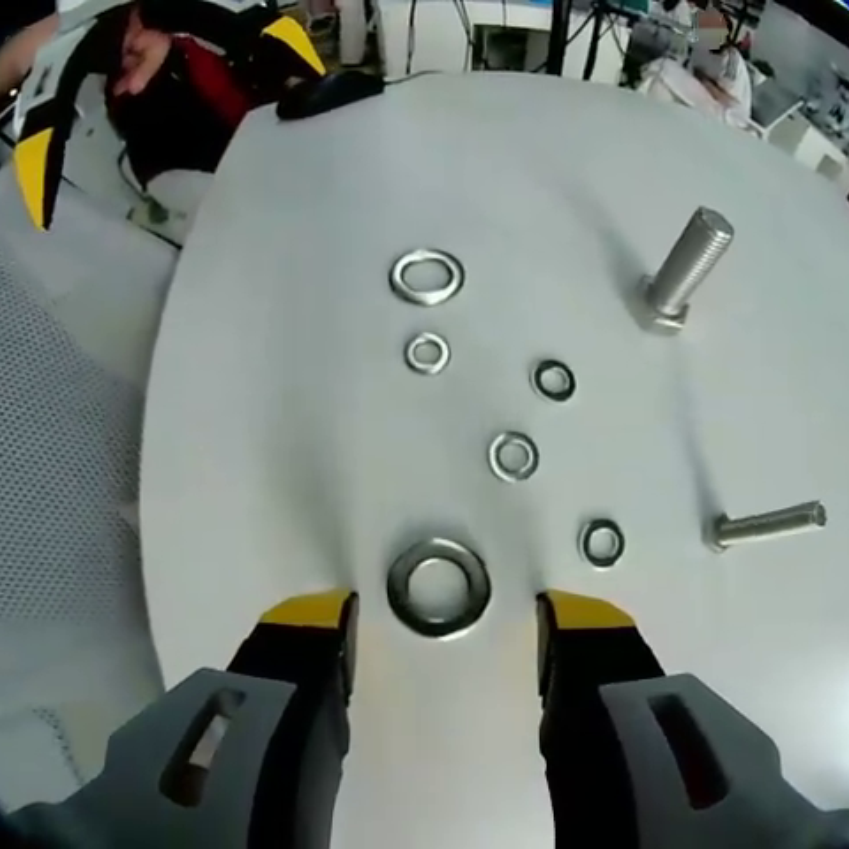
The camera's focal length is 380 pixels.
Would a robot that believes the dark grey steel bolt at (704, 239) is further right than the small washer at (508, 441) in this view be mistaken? No.
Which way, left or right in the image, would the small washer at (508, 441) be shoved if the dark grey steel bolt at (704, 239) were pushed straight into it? Left.
